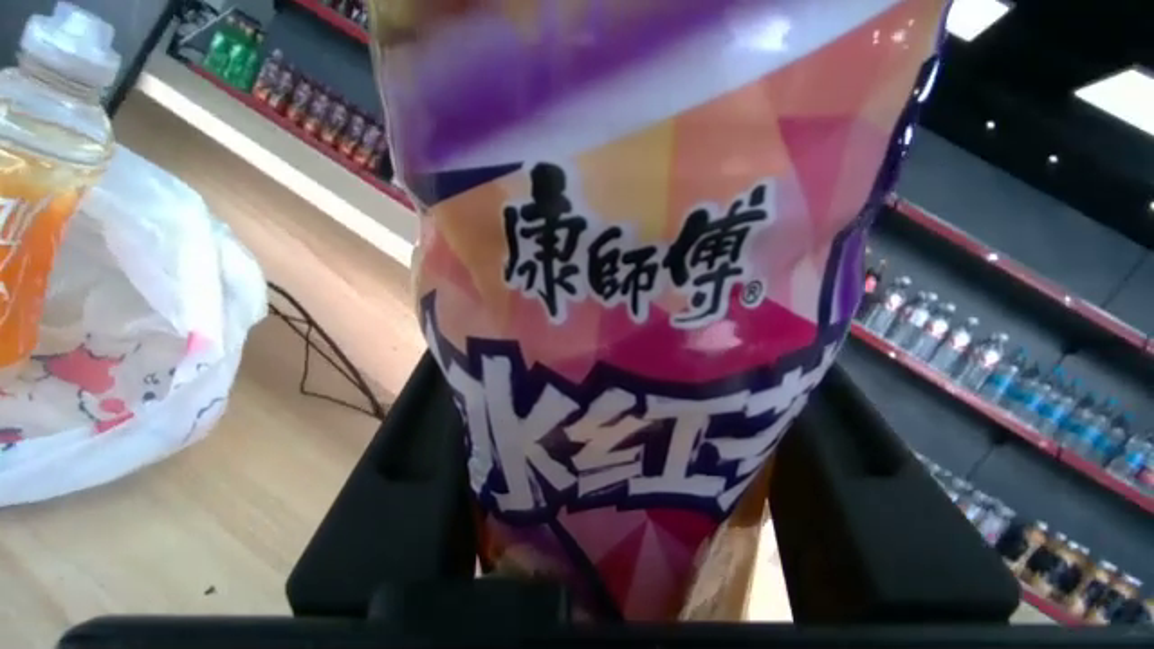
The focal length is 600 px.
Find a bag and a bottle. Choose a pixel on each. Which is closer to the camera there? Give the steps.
Bag: pixel (114, 397), depth ≈ 42.2 cm
Bottle: pixel (943, 359), depth ≈ 181.5 cm
Depths: 42.2 < 181.5
Answer: bag
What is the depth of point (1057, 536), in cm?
164.0
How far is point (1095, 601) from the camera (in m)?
1.59
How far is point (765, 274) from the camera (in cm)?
6.2
